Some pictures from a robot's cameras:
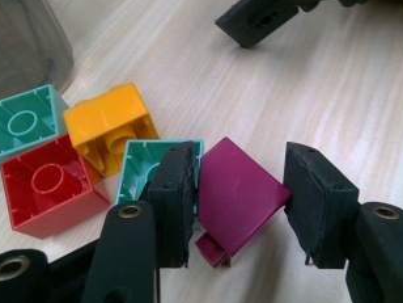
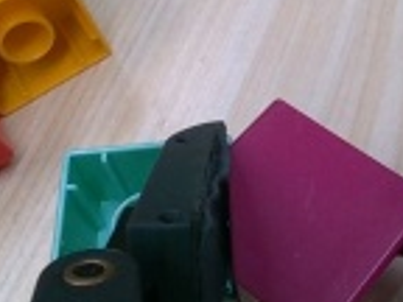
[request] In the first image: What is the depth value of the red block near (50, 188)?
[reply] 122mm
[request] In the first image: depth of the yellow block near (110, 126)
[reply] 114mm
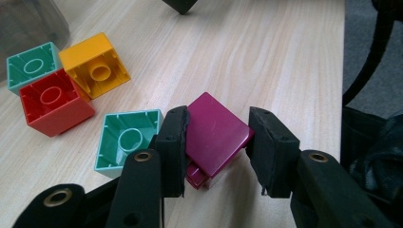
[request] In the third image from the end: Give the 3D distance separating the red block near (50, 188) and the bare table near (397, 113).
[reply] 169mm
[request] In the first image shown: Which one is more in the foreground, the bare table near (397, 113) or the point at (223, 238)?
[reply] the point at (223, 238)
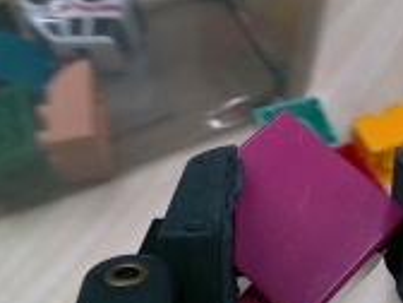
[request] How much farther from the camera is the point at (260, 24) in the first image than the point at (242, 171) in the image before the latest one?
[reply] 31mm
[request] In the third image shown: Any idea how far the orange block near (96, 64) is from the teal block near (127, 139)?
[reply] 54mm
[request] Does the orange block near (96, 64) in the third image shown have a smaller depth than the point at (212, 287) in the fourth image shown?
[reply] no
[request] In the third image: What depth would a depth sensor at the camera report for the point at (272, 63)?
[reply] 154mm
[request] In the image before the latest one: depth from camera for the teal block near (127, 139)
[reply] 122mm
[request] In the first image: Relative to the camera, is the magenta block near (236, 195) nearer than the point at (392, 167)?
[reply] yes
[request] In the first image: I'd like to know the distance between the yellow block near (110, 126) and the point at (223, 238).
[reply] 63mm
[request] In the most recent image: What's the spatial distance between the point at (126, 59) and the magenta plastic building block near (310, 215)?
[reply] 124mm
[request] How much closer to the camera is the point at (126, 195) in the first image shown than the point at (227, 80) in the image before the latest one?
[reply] 42mm
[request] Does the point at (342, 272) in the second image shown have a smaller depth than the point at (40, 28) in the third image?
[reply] yes
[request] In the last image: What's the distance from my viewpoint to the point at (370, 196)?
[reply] 101mm
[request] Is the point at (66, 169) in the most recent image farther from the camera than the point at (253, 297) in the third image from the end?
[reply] yes
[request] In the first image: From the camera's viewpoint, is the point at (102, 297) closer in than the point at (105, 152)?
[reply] yes
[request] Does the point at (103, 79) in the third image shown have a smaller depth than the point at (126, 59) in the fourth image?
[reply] yes
